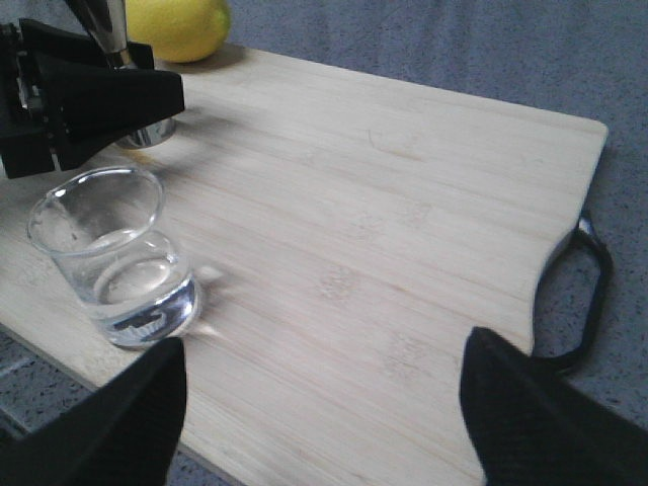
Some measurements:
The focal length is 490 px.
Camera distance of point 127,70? ~10.7 in.
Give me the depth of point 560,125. ~12.0 in.
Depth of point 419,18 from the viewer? ~19.1 in.
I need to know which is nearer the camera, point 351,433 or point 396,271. Point 351,433.
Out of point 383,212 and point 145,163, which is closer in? Point 383,212.
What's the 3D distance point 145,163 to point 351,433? ~8.2 in.
